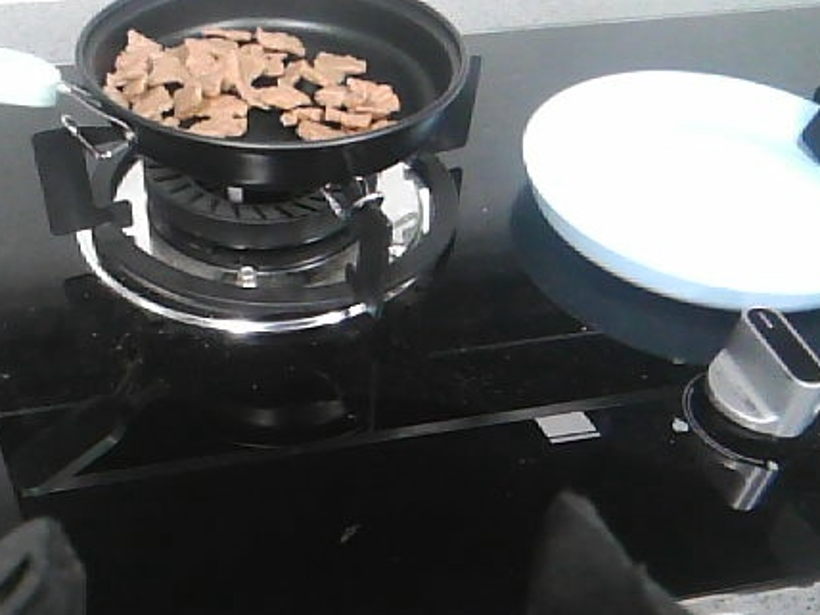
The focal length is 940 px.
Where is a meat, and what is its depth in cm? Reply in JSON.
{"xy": [200, 85], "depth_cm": 40.7}
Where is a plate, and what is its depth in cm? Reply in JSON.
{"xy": [677, 177], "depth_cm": 48.7}
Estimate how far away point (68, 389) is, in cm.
38.0
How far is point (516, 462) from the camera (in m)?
0.356
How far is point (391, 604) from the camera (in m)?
0.313
